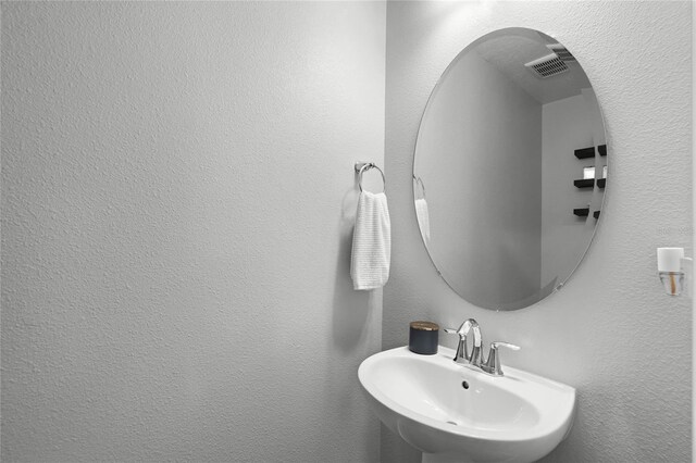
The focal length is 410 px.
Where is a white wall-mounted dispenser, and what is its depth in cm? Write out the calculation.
Pixel: (674, 271)
Edges: (667, 248), (681, 292)
Size in the image = sqrt((681 - 667)^2 + (292 - 248)^2) = 46 px
Actual size ≈ 10.0 cm
Distance from the camera = focal length * actual size / size in the image = 410 * 10.0 / 46 = 89.1 cm
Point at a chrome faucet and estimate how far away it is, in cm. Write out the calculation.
Pixel: (477, 349)
Edges: (445, 328), (502, 374)
Size in the image = sqrt((502 - 445)^2 + (374 - 328)^2) = 73 px
Actual size ≈ 21.3 cm
Distance from the camera = focal length * actual size / size in the image = 410 * 21.3 / 73 = 119.6 cm
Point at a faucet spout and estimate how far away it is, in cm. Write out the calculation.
Pixel: (463, 345)
Edges: (465, 320), (471, 364)
Size in the image = sqrt((471 - 465)^2 + (364 - 320)^2) = 44 px
Actual size ≈ 13.0 cm
Distance from the camera = focal length * actual size / size in the image = 410 * 13.0 / 44 = 121.1 cm
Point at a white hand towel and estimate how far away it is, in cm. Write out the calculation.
Pixel: (371, 242)
Edges: (369, 288), (374, 194)
Size in the image = sqrt((374 - 369)^2 + (288 - 194)^2) = 94 px
Actual size ≈ 31.9 cm
Distance from the camera = focal length * actual size / size in the image = 410 * 31.9 / 94 = 139.1 cm
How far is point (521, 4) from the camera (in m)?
1.185
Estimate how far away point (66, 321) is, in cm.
89.8
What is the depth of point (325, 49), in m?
1.336
